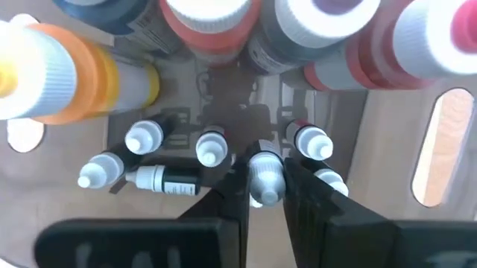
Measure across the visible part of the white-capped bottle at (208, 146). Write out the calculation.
True span: about 1.7 cm
Endpoints: (196, 146), (227, 146)
Span in the image = 227 - 196 = 31 px
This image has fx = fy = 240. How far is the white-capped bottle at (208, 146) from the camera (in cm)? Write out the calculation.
Depth = focal length * true span / span in the image = 240 * 1.7 / 31 = 13.2 cm
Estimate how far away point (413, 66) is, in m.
0.08
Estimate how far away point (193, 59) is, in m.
0.16
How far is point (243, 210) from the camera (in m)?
0.07
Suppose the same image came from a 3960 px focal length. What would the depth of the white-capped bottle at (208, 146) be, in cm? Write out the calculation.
Depth = focal length * true span / span in the image = 3960 * 1.7 / 31 = 217.2 cm
